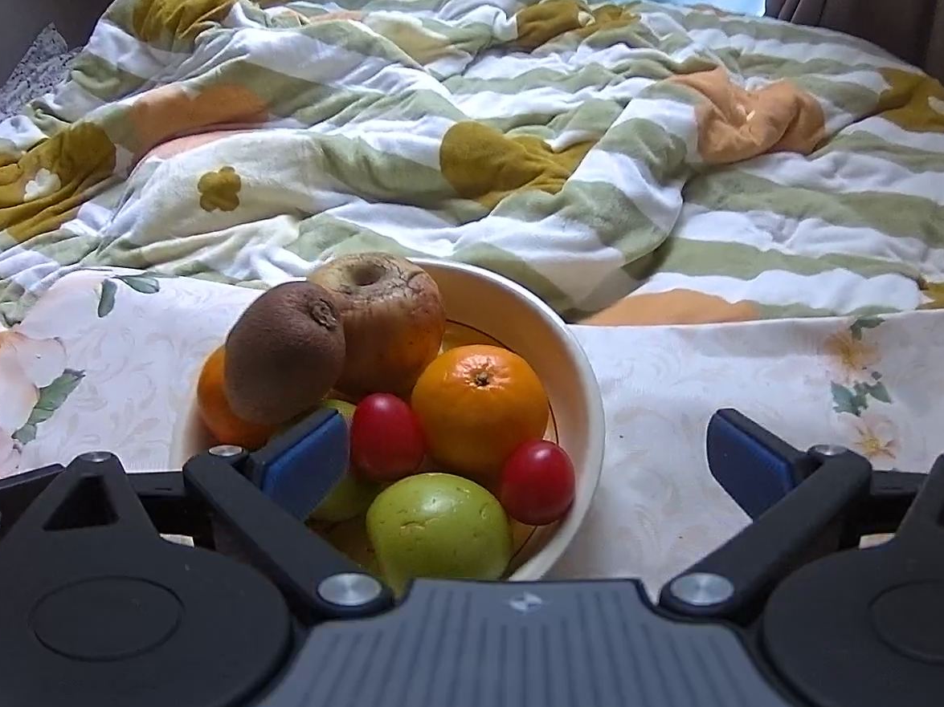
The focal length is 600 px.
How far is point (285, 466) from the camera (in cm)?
9.7
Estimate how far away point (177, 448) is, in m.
0.233
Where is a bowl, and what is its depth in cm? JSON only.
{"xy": [485, 307], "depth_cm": 30.0}
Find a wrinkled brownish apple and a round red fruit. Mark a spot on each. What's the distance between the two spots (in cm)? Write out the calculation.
Wrinkled brownish apple: pixel (387, 300), depth: about 25.0 cm
Round red fruit: pixel (535, 492), depth: about 21.0 cm
Gap in the image plane: about 9.3 cm
Depth gap = 25.0 - 21.0 = 4.0 cm
Total distance = sqrt(gap in the image plane^2 + depth gap^2) = sqrt(9.3^2 + 4.0^2) = 10.1 cm
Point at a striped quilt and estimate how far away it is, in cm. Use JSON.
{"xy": [668, 159], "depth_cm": 66.2}
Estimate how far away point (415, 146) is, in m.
0.689
